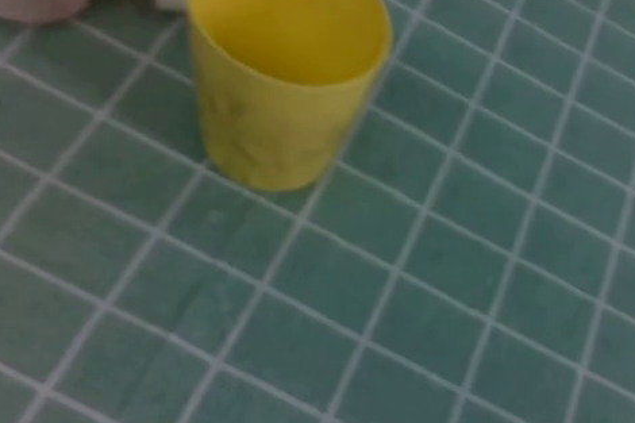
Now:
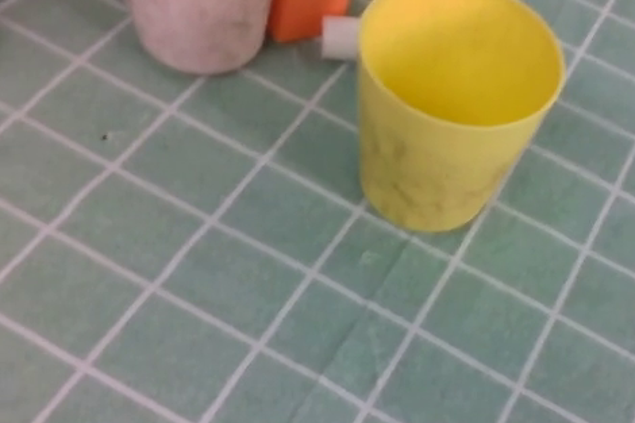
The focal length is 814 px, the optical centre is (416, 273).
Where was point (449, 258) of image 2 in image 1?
[294, 217]
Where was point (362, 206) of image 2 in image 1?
[205, 164]
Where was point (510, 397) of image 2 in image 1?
[355, 350]
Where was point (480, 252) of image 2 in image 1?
[325, 211]
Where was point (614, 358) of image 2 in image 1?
[451, 310]
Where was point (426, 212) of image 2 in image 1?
[273, 172]
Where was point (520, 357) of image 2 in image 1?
[366, 311]
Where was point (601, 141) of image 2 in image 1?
[440, 104]
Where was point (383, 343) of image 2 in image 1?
[232, 301]
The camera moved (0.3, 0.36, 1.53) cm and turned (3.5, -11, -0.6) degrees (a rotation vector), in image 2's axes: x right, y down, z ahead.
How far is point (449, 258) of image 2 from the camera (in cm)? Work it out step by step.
In image 1: (294, 217)
Lens distortion: small
Corrected for the turn = (294, 217) rotated by (-3.5, 11, 0.6) degrees = (452, 267)
Shift in y = 267 − 258 = 9 px, too small to triangulate
Depth by eye ≈ 35.7 cm
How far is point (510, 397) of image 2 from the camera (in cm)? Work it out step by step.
In image 1: (355, 350)
Lens distortion: small
Corrected for the turn = (355, 350) rotated by (-3.5, 11, 0.6) degrees = (511, 401)
Shift in y = 401 − 397 = 4 px, too small to triangulate
Depth by eye ≈ 32.9 cm
